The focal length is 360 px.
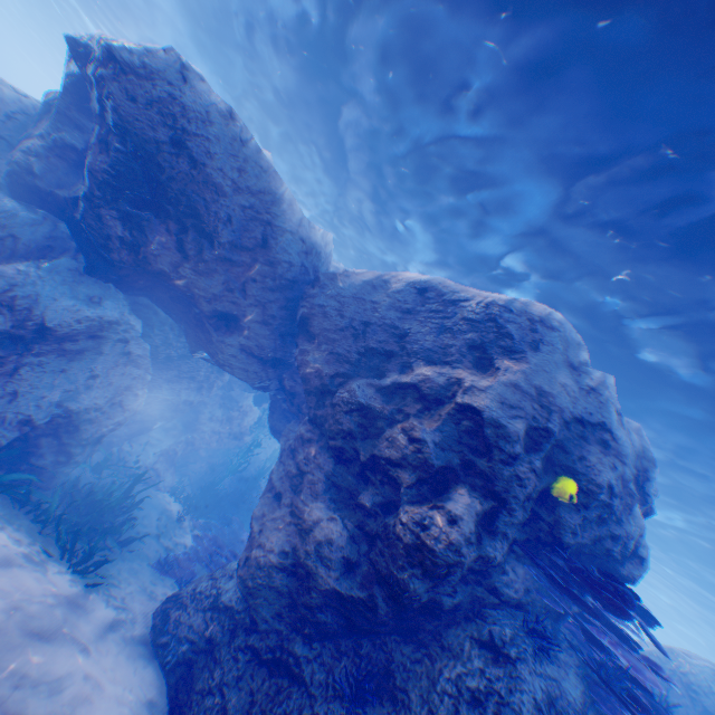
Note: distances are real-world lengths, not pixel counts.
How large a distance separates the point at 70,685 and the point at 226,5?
630 inches

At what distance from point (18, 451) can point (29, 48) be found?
64537 millimetres

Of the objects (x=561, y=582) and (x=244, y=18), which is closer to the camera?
(x=561, y=582)

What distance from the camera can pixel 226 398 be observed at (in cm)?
1420

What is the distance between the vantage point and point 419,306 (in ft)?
23.2

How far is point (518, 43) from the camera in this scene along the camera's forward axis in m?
6.11

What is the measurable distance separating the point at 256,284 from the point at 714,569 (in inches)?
974

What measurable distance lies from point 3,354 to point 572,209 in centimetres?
1133

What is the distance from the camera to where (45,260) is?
6449mm

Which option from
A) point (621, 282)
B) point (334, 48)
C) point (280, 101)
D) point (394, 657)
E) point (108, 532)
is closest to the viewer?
point (394, 657)

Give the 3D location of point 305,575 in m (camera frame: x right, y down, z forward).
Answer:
(-0.79, 3.32, 5.43)

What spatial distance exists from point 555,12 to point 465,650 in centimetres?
931

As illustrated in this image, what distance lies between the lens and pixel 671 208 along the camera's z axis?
639 cm

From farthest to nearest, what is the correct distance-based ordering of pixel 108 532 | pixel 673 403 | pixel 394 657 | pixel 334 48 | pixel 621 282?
pixel 673 403, pixel 334 48, pixel 621 282, pixel 108 532, pixel 394 657

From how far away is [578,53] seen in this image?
5629 mm

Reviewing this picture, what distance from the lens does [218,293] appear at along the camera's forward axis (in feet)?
23.3

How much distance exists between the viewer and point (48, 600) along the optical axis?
4.89 m

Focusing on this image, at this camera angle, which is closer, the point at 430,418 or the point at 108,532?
the point at 430,418

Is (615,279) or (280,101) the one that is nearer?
(615,279)

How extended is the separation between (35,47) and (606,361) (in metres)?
64.1

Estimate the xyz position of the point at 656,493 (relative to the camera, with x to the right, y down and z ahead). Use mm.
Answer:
(5665, 2573, 6777)

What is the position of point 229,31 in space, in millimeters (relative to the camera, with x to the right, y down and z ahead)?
(-4221, -10746, 11797)

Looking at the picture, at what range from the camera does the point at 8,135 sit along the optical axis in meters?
7.03
